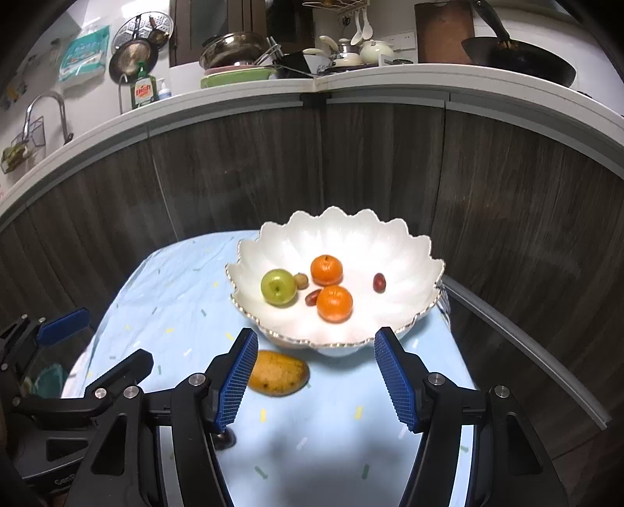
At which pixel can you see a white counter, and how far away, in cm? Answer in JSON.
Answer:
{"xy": [351, 84], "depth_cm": 40.2}

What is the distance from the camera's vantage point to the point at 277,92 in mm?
465

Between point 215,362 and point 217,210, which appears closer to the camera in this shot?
point 215,362

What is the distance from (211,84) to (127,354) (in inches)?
33.53

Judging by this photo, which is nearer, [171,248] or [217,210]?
[171,248]

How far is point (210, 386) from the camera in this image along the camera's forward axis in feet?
0.24

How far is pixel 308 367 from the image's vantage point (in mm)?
243

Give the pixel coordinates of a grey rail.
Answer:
(527, 351)

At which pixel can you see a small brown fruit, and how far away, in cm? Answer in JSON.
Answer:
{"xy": [300, 280], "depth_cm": 34.1}

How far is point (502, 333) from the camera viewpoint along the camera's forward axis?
1.104 feet

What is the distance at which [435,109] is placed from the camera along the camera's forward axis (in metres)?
0.30

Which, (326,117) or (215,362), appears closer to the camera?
(215,362)

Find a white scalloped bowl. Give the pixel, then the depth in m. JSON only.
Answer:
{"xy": [406, 250], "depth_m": 0.354}

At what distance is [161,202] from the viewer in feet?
1.56

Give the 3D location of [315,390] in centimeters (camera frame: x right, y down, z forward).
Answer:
(0.0, 12.9, 23.2)

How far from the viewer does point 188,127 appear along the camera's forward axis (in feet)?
1.38

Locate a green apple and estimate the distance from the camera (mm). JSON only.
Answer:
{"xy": [278, 287], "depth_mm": 306}

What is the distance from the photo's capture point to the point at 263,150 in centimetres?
55.2

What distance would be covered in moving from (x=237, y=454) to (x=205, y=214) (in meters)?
0.54

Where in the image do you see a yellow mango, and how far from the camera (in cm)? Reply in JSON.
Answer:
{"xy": [282, 373], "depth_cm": 22.2}

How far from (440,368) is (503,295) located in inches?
8.48

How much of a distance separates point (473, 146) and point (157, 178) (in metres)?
0.63

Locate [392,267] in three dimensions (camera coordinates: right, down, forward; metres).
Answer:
(0.120, -0.001, 0.362)
